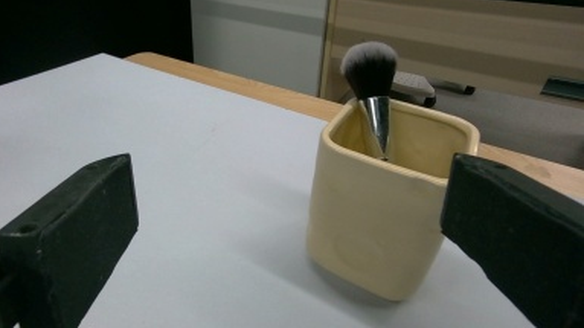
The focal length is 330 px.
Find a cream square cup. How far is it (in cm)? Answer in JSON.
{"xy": [374, 238], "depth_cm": 19.2}
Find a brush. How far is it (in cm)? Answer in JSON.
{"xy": [369, 61], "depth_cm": 21.1}
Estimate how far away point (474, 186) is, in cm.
7.1
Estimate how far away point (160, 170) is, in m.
0.340
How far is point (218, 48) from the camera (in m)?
1.825
